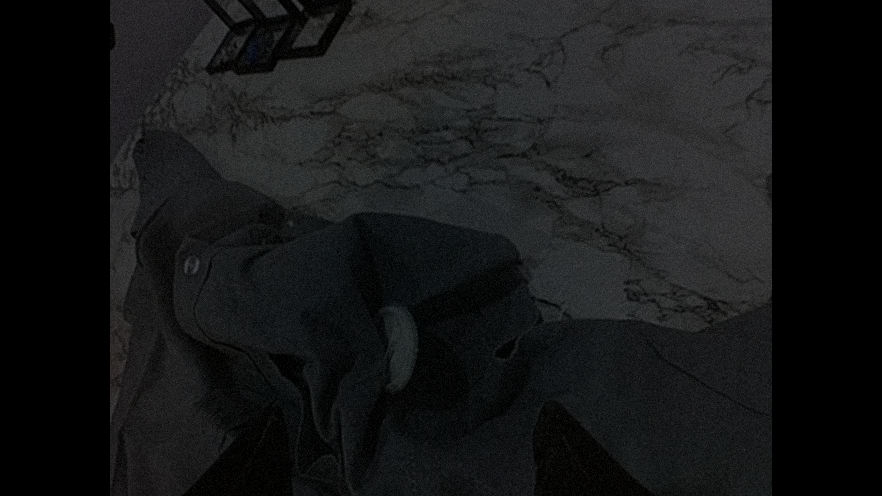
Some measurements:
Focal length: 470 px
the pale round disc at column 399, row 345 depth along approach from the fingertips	9 cm
